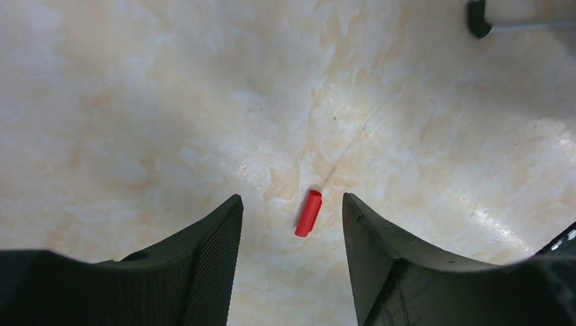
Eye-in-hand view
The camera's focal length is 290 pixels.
How far in front of the end effector tip, along its axis, is the red marker cap (inches)? No need to be exact.
about 2 inches

is the red marker cap more right than the gripper fingers
Reply YES or NO.
YES

